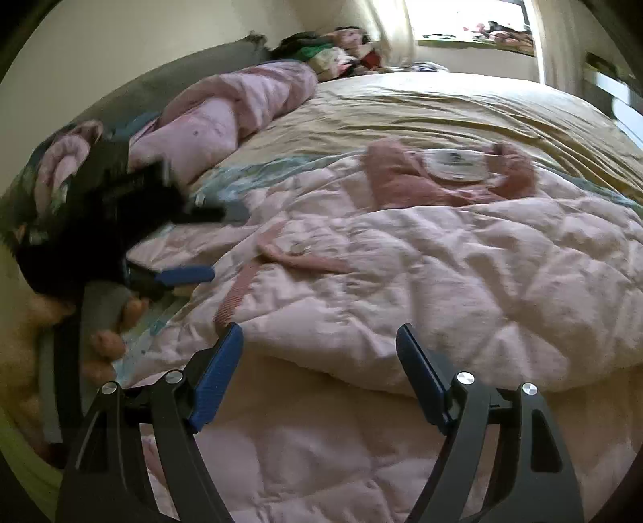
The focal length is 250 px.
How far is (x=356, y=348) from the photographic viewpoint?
0.427 ft

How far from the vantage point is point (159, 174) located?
0.319 feet

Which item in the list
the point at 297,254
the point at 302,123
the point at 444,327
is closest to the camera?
the point at 444,327

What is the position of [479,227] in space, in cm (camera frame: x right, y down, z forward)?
(12.1, -2.8, 15.8)

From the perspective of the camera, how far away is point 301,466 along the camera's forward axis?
110 mm

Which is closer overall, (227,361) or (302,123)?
(227,361)

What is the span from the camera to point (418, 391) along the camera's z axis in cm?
8.1

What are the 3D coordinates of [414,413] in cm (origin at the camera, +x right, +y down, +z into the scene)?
(5.7, 8.9, 12.0)

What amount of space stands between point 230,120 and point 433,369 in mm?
848

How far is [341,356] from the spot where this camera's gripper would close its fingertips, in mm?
19

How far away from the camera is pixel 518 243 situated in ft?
0.425

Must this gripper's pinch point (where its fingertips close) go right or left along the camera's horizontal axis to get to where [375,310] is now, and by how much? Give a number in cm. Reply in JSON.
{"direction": "right", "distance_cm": 3.1}

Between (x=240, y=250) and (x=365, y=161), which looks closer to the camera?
(x=240, y=250)

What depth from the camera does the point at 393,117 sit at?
51.3 cm

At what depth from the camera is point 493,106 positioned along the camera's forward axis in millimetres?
441

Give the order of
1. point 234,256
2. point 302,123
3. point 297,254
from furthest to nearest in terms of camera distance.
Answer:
1. point 302,123
2. point 234,256
3. point 297,254

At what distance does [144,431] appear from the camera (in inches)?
5.33

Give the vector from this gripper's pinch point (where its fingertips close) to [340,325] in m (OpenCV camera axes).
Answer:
(0.011, -0.001, 0.012)

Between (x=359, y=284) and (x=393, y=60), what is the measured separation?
2414 mm

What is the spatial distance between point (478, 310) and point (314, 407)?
0.116 metres

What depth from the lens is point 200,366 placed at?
80mm

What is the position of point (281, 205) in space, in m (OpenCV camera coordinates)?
(-0.050, -0.076, 0.311)

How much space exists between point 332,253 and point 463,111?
0.573 m

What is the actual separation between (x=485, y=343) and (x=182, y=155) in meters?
0.751

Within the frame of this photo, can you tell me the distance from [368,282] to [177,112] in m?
0.919

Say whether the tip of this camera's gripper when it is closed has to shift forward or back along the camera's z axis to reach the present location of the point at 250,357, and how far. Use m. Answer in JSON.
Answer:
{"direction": "forward", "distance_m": 0.048}
